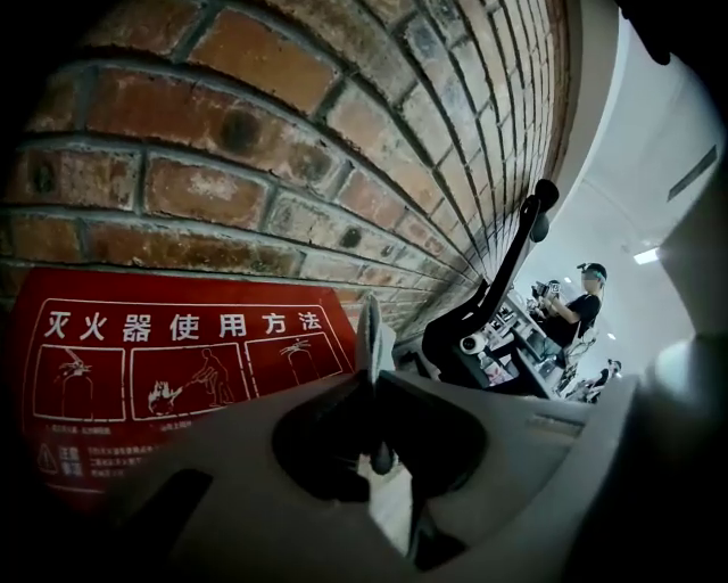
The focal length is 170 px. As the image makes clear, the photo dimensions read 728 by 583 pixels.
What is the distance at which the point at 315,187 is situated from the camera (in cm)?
15.8

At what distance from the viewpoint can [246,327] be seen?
0.128 m

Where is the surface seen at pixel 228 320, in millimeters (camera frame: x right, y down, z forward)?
(-118, 28, 120)

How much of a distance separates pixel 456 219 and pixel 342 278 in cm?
29.8

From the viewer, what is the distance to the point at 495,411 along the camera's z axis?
0.043 metres

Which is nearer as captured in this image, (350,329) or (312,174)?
(312,174)

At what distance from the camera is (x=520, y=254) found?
41.7 cm

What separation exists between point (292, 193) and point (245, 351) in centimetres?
15.0

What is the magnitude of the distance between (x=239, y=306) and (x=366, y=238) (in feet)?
0.624

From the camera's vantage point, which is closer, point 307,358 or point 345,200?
point 307,358

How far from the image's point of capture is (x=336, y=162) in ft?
0.487

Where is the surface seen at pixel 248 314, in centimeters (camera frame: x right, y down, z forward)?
(-10.8, 2.5, 13.7)

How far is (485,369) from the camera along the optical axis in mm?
600

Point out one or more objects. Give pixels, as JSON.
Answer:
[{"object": "red rectangular fire extinguisher box", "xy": [113, 298]}]

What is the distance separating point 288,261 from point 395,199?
0.169m

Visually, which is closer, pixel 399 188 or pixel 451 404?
pixel 451 404

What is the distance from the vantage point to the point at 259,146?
102 millimetres

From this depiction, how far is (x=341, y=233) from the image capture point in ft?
0.727
